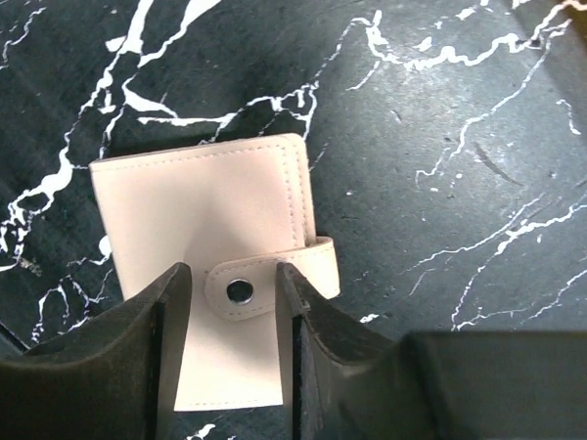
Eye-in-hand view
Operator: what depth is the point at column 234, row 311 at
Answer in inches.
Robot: 6.2in
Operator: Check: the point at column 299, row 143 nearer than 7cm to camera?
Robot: no
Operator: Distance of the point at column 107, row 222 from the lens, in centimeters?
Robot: 15.2cm
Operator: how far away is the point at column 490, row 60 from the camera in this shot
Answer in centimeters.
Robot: 14.2cm
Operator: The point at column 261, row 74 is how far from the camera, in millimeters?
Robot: 147mm
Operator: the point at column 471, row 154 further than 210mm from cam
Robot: no
